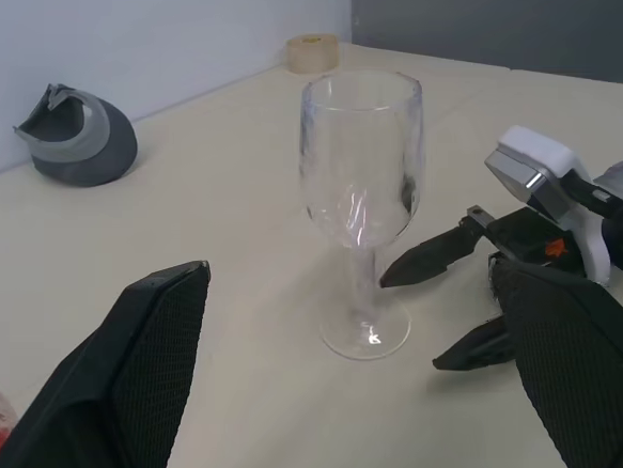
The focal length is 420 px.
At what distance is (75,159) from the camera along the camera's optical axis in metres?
0.49

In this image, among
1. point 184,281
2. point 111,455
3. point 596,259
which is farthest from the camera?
point 596,259

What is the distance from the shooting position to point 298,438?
9.58 inches

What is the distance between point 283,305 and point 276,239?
0.263 ft

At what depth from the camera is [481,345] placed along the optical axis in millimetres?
245

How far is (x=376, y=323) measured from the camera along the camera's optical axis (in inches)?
11.93

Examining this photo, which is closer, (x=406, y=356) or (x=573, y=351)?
(x=573, y=351)

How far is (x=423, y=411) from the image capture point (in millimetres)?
248

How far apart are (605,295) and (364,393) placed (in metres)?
0.21

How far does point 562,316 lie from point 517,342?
0.02 metres

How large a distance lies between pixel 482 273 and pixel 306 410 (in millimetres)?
178

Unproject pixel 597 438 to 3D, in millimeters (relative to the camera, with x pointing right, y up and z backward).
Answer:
(46, -33, -65)

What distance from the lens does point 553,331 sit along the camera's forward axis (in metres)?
0.08

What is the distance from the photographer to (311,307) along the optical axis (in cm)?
31.8

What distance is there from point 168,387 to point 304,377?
21.1cm

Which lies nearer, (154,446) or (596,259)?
(154,446)

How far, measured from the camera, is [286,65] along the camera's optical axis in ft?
2.67

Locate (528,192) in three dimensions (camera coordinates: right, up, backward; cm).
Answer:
(11.1, 2.1, -21.3)

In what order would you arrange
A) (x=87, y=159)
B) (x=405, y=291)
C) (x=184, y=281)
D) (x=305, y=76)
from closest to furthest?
(x=184, y=281), (x=405, y=291), (x=87, y=159), (x=305, y=76)

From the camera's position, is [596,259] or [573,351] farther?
[596,259]

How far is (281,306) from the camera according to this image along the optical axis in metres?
0.32

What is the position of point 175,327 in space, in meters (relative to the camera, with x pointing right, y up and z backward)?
(-0.026, -0.018, -0.080)

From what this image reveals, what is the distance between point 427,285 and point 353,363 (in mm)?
92
